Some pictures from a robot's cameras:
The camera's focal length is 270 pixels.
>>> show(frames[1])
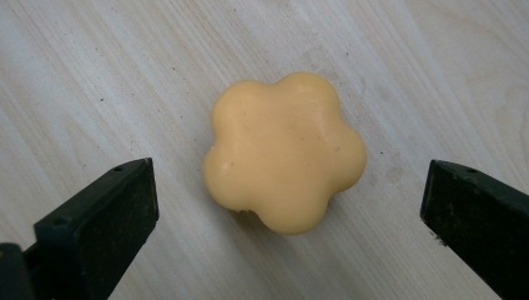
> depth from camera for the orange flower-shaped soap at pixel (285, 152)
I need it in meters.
0.100
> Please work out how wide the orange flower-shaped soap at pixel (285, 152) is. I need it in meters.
0.058
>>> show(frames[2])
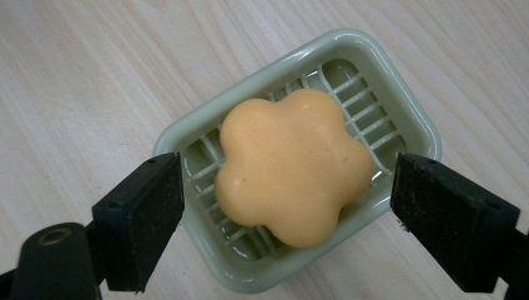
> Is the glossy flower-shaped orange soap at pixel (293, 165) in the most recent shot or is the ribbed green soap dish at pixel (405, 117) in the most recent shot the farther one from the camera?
ribbed green soap dish
